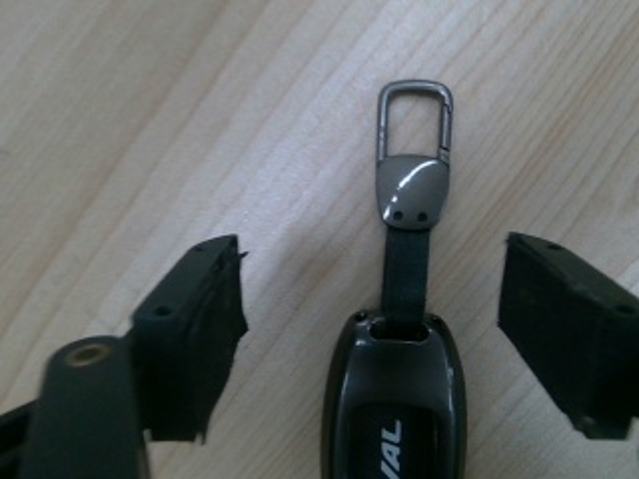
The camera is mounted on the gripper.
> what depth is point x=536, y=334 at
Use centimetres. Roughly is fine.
8 cm
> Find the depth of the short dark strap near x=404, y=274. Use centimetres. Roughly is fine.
12 cm
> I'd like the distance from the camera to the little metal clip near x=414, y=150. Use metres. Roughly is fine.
0.13 m
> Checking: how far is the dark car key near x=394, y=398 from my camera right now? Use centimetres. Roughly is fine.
12 cm
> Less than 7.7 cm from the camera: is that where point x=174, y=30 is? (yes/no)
no
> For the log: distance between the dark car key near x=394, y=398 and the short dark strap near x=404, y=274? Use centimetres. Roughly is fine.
3 cm
